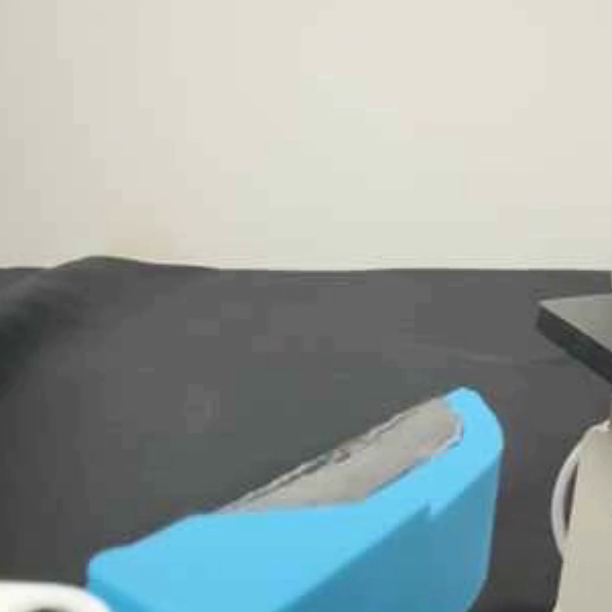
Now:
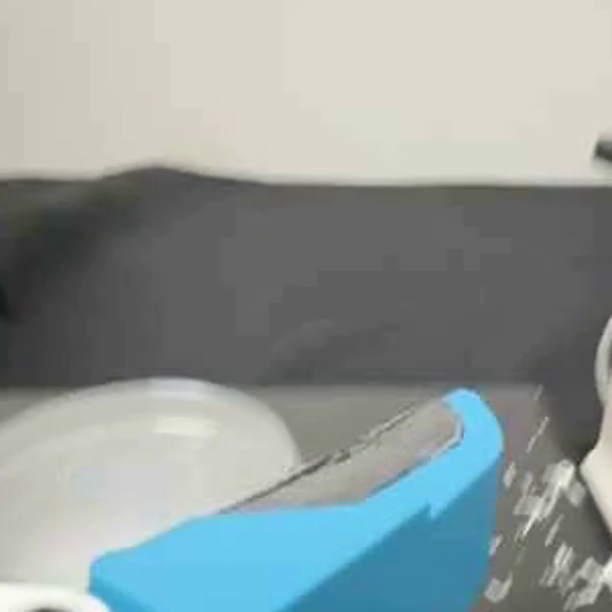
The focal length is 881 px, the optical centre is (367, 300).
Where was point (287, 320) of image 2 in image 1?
[227, 447]
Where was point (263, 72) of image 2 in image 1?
[207, 168]
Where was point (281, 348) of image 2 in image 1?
[219, 483]
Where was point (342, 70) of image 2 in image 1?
[288, 165]
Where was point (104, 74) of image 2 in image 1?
[41, 171]
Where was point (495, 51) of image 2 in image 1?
[442, 146]
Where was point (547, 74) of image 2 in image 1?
[496, 168]
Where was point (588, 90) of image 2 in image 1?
[537, 183]
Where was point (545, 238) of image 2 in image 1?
[498, 340]
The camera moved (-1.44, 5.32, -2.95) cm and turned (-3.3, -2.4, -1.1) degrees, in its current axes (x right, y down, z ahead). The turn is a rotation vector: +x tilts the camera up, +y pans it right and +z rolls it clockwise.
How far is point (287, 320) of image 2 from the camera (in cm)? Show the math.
Match in image 1: (227, 447)
Lens distortion: small
Corrected for the turn = (227, 447) rotated by (3.3, 2.4, 1.1) degrees = (263, 392)
Parallax in y = 392 - 320 = 72 px
Pixels from centre = 392 - 300 = 92 px
Depth = (focal length * move down - pixels from centre * move ahead) / parallax = (881 * 5.32 - 92 * (-2.95)) / 72 = (4686.92 - (-271.4)) / 72 = 4958.32 / 72 = 68.9 cm
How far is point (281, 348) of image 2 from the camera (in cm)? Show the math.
Match in image 1: (219, 483)
Lens distortion: small
Corrected for the turn = (219, 483) rotated by (3.3, 2.4, 1.1) degrees = (255, 427)
Parallax in y = 427 - 348 = 79 px
Pixels from centre = 427 - 300 = 127 px
Depth = (focal length * move down - pixels from centre * move ahead) / parallax = (881 * 5.32 - 127 * (-2.95)) / 79 = (4686.92 - (-374.65)) / 79 = 5061.57 / 79 = 64.1 cm
